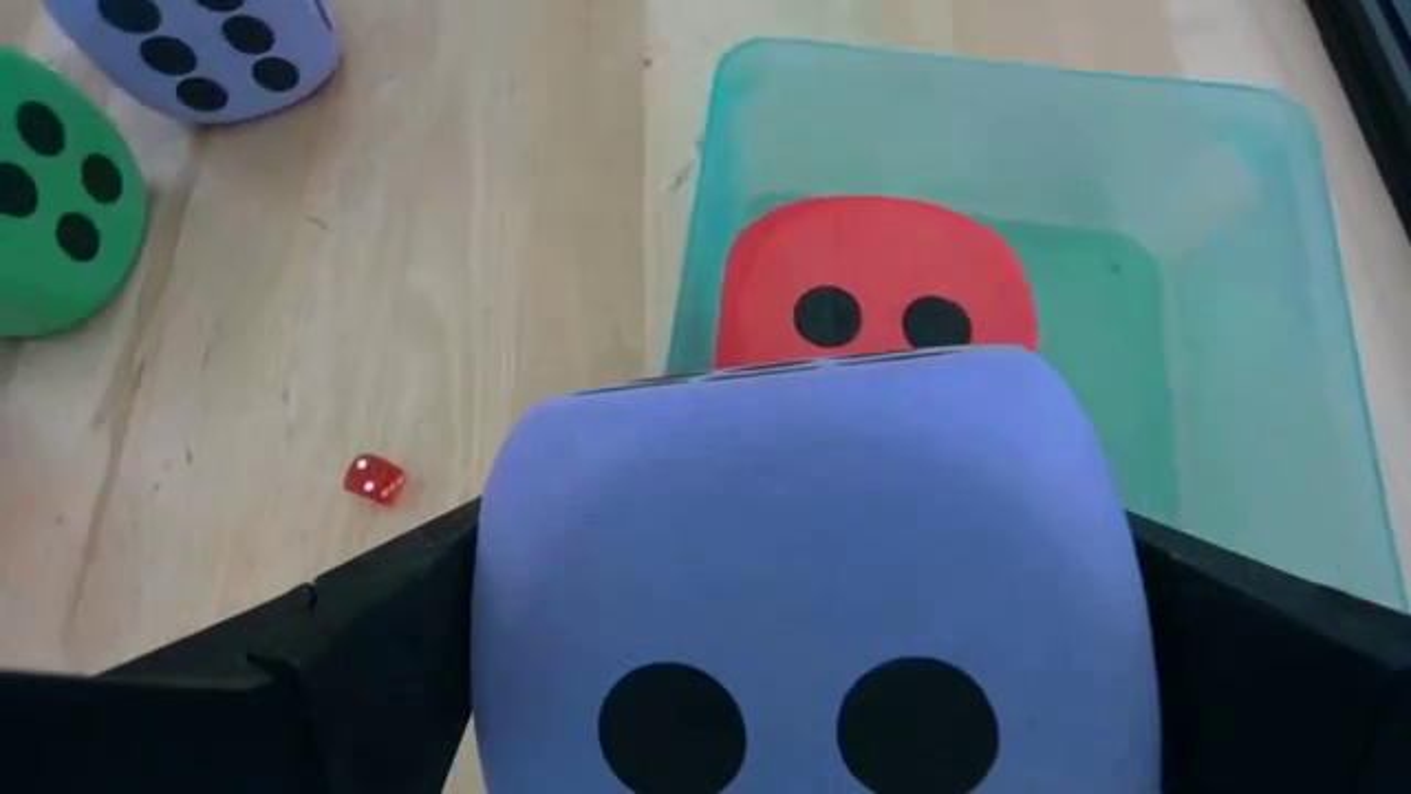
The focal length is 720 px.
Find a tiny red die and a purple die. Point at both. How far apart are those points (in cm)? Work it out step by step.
Tiny red die: pixel (373, 477), depth ~ 24.1 cm
Purple die: pixel (805, 561), depth ~ 7.3 cm
Difference across the image ~ 12.3 cm
Depth difference = 24.1 - 7.3 = 16.8 cm
Distance = sqrt(difference across the image**2 + depth difference**2) = sqrt(12.3**2 + 16.8**2) = 20.8 cm
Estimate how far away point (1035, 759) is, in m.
0.073
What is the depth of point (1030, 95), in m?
0.230
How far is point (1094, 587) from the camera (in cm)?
7.3
